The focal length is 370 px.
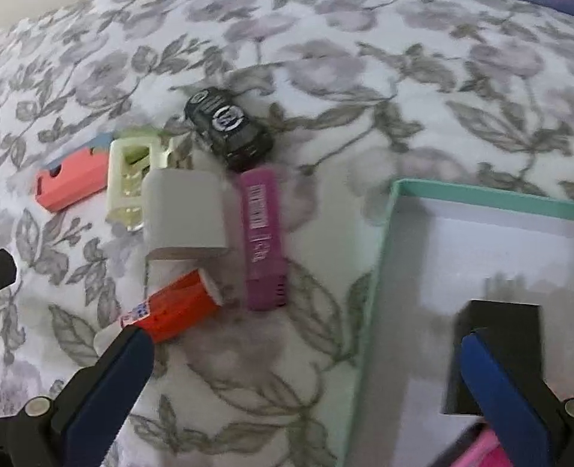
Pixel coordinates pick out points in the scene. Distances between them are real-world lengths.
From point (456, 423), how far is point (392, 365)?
0.142 ft

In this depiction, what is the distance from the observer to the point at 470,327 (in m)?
0.139

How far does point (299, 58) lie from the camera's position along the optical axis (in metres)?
0.260

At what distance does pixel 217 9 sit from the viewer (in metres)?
0.313

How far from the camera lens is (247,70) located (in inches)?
9.67

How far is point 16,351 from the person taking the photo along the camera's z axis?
0.192m

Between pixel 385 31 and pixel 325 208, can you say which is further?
pixel 385 31

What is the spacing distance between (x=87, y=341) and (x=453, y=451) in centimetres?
20.1

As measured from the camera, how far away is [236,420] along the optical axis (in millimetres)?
163

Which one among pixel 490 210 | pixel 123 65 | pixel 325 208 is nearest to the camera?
pixel 490 210

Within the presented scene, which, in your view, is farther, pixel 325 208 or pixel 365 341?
pixel 325 208

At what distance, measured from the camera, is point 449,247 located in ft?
0.592

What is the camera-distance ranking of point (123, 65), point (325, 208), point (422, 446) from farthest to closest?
point (123, 65) > point (325, 208) > point (422, 446)

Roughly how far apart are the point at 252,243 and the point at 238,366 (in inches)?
2.49

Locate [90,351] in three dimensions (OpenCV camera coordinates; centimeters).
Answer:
(-11.6, 7.0, 18.7)

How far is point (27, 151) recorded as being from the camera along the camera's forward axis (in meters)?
0.271

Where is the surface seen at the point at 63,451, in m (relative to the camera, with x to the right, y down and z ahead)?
(-0.048, 0.047, 0.058)

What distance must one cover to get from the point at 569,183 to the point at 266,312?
0.206 m

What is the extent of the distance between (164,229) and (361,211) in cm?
10.5

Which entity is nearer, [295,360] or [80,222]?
[295,360]

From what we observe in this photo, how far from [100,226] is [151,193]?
73 mm

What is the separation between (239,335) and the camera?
181mm

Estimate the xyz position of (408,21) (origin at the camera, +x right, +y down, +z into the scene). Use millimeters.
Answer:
(103, -181, 266)
